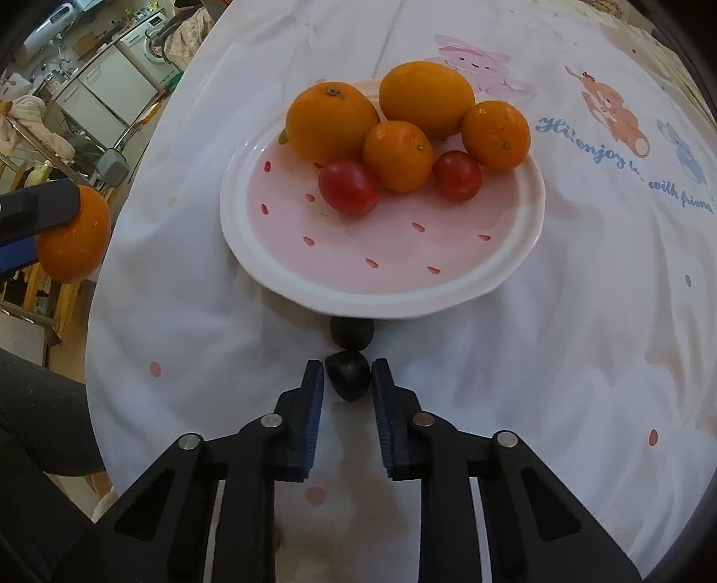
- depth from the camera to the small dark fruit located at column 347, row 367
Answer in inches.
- about 4.7 in
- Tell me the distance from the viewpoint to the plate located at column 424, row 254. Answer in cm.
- about 14.6 cm
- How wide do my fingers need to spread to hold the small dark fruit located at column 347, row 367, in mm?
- about 19 mm
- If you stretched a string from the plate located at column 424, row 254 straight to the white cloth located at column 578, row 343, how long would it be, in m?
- about 0.102 m
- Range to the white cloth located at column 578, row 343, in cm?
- about 10.8 cm
